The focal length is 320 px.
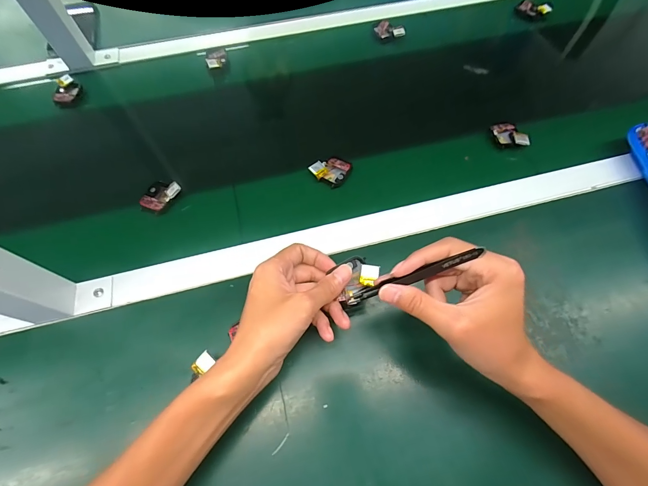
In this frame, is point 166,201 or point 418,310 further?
point 166,201

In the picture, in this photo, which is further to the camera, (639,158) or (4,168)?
(4,168)

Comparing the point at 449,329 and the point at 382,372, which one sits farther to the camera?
the point at 382,372

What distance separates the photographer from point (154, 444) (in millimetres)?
232

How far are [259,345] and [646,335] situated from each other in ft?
1.375

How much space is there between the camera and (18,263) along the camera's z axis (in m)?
0.301

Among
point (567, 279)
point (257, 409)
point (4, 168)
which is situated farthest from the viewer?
point (4, 168)

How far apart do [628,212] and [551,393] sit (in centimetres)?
34.0

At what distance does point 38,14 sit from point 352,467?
2.366 ft

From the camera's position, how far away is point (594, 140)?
0.453 m

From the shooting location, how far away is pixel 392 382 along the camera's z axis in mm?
330

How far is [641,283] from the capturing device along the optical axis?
38.1 centimetres

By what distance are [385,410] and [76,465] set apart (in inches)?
11.53

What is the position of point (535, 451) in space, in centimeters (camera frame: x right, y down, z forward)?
(19.9, 19.6, 30.4)

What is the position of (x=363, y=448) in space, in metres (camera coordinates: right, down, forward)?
(0.037, 0.195, 0.305)

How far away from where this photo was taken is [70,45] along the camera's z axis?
513mm

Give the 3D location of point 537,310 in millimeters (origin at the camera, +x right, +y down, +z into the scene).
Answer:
(238, 76, 361)

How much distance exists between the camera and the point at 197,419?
234 mm

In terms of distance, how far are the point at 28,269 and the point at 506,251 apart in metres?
0.509

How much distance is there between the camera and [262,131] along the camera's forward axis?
120.2cm

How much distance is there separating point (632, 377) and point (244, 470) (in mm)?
405

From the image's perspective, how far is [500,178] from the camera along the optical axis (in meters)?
0.480

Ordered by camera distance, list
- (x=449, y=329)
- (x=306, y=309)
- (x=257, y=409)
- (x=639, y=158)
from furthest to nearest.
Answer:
(x=639, y=158)
(x=257, y=409)
(x=306, y=309)
(x=449, y=329)
